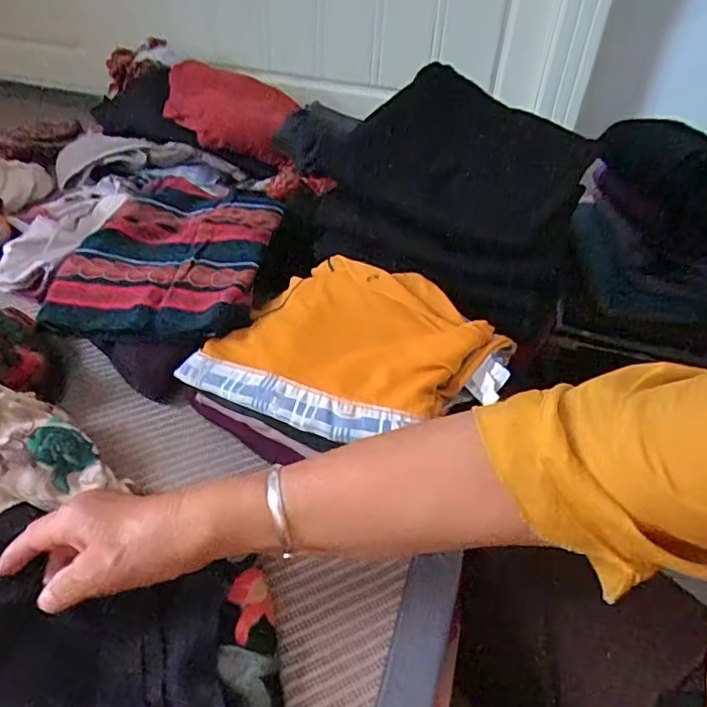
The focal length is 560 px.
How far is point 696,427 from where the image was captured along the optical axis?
254 millimetres

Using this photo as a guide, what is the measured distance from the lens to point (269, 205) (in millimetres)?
698

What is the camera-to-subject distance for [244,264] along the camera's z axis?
2.014ft

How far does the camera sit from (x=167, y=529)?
333 mm

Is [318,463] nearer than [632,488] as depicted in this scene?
No

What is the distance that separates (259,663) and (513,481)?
0.214 meters

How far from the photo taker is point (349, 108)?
1.077 m

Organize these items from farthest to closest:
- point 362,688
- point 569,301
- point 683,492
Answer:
point 569,301 > point 362,688 > point 683,492

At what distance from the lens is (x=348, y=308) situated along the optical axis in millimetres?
555

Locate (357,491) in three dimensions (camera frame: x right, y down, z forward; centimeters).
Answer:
(0.2, 8.0, 32.6)

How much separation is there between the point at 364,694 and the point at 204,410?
29.2 centimetres

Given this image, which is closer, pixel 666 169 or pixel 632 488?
pixel 632 488

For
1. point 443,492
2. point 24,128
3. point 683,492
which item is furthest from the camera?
point 24,128

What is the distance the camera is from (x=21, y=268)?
662 mm

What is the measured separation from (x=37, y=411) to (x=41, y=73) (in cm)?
93.9

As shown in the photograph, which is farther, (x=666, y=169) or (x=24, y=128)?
(x=24, y=128)

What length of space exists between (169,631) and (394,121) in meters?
0.545

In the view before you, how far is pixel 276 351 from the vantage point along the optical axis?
21.02 inches

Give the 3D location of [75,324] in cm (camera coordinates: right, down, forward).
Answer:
(-27.9, -2.9, 56.4)

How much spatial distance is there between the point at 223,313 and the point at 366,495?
0.311 meters

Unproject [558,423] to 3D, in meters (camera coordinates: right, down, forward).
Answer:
(0.108, 0.037, 0.297)

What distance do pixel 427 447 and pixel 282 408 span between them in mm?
188

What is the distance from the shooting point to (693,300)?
767 millimetres
